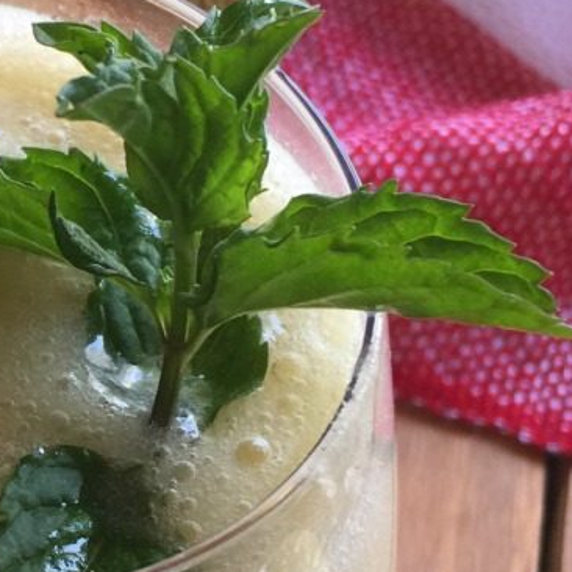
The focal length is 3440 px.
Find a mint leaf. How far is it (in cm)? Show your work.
Position in the image: (382, 266)
Edges: (214, 253), (544, 278)
Apparent span = √((544 - 214)² + (278 - 253)²) = 331 px
Actual span ≈ 2.8 cm
Distance from the camera = focal length · actual span / apparent span = 3440 · 2.8 / 331 = 29.1 cm
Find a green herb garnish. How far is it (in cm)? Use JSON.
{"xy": [183, 282], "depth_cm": 29.4}
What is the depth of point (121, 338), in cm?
30.5
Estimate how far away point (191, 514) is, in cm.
29.5
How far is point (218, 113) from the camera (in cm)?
28.9
